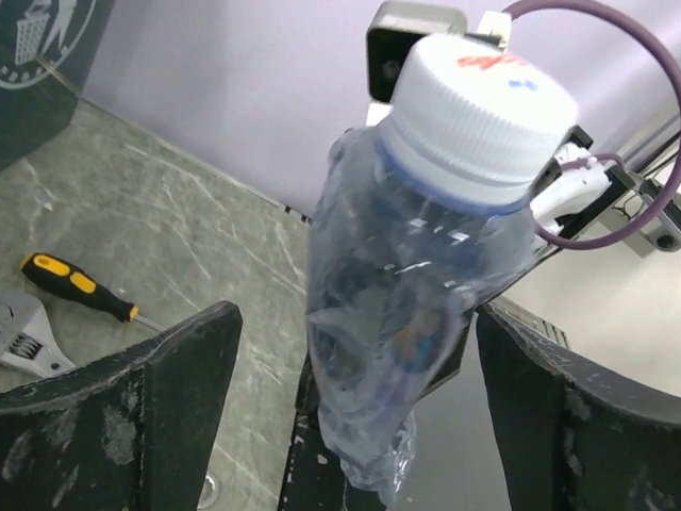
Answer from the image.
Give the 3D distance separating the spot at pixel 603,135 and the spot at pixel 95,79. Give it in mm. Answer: 730 mm
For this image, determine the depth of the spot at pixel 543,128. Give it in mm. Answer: 70 mm
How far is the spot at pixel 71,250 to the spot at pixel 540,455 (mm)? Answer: 502 mm
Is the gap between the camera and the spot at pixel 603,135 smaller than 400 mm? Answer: Nope
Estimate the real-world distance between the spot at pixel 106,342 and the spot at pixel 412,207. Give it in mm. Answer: 433 mm
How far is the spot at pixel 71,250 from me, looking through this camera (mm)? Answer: 481 mm
